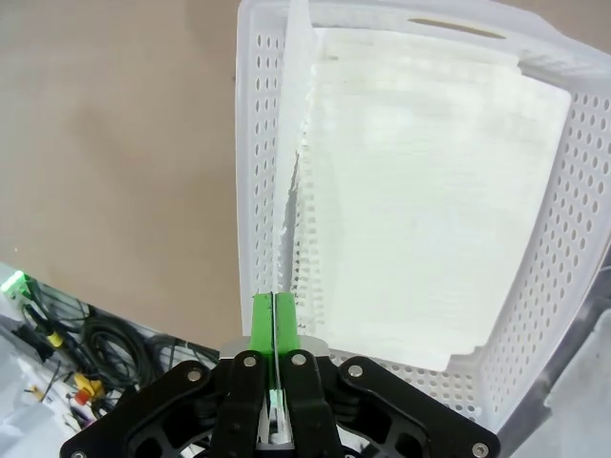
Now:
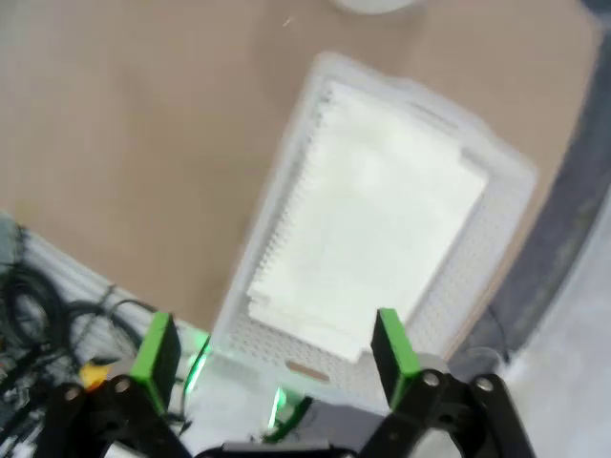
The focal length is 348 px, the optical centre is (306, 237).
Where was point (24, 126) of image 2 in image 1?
[27, 202]
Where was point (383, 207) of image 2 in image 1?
[430, 177]
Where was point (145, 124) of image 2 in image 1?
[119, 164]
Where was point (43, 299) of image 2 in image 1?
[126, 339]
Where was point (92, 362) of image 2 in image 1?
hidden
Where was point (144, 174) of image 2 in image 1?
[140, 216]
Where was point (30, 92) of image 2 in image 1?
[18, 169]
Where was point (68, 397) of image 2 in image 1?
on the gripper
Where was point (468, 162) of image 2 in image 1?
[533, 81]
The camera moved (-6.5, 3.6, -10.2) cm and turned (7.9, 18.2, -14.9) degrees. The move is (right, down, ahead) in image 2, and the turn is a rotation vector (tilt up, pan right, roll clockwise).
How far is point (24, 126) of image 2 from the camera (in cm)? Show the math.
Match in image 1: (27, 202)
Lens distortion: too large to triangulate
Estimated depth ≈ 33.2 cm
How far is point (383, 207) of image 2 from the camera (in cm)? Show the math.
Match in image 1: (430, 177)
Lens distortion: too large to triangulate
Estimated depth ≈ 35.1 cm
